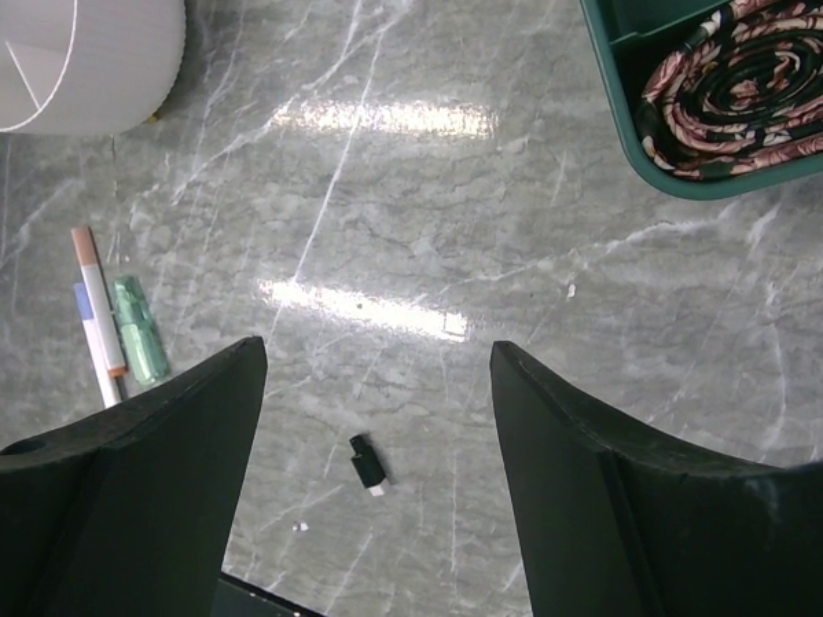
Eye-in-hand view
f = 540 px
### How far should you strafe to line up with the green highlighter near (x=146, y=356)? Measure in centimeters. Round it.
19 cm to the left, more or less.

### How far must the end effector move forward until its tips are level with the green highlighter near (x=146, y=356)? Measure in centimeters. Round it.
I'd say 14 cm.

